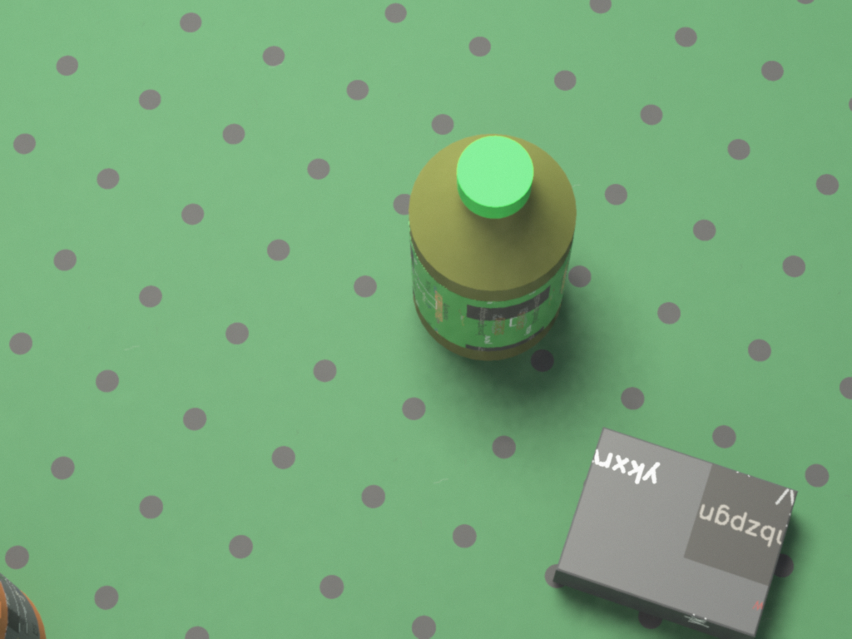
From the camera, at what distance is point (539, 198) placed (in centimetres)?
79.4

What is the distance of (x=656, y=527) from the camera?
845 mm

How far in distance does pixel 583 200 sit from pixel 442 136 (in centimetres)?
7.4

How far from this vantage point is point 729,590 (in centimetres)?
83.7

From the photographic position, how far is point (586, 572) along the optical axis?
2.755 ft

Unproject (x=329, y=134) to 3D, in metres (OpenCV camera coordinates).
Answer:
(-0.046, -0.088, 0.935)

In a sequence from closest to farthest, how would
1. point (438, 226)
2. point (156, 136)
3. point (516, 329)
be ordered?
point (438, 226) → point (516, 329) → point (156, 136)

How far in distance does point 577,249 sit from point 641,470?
0.119m

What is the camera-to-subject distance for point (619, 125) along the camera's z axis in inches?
36.82

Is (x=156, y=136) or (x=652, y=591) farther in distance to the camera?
(x=156, y=136)

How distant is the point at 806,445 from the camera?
88.6cm

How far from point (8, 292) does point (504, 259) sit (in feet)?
0.834

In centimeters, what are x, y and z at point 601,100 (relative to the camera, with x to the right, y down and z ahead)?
(8.4, -10.5, 93.9)

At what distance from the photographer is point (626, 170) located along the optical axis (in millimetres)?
928

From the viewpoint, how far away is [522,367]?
899mm

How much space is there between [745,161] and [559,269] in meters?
0.153

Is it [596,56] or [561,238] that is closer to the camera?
[561,238]
